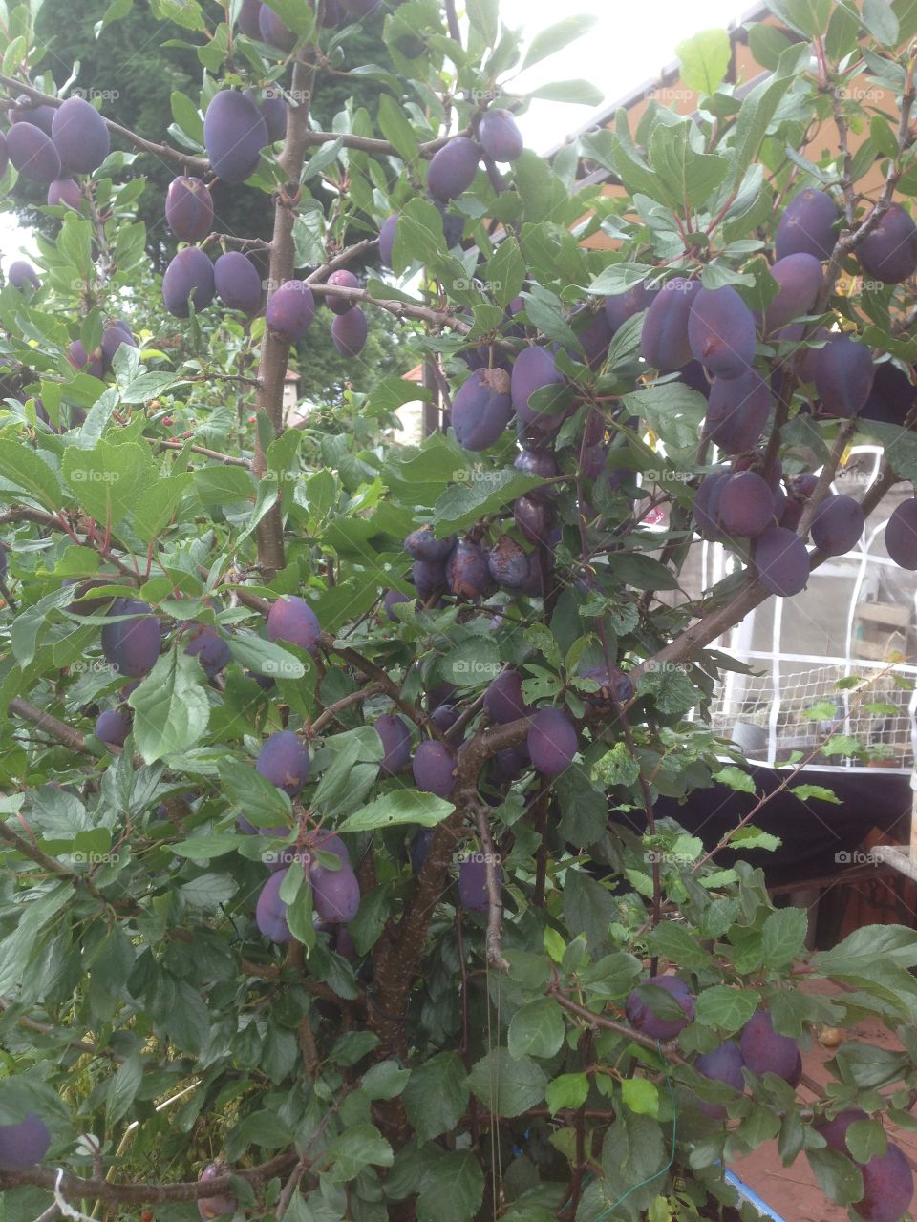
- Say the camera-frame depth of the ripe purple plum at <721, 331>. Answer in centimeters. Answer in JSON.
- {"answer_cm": 62.8}
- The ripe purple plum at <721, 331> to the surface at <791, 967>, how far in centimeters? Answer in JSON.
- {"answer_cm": 37.5}
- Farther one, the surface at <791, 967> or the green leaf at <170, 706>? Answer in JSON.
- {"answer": "surface at <791, 967>"}
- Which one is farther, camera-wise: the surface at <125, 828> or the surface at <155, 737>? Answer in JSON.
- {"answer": "surface at <125, 828>"}
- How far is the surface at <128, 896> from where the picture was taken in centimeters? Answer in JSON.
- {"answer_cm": 77.4}
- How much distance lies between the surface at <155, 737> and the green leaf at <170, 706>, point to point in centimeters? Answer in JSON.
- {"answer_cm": 2.2}
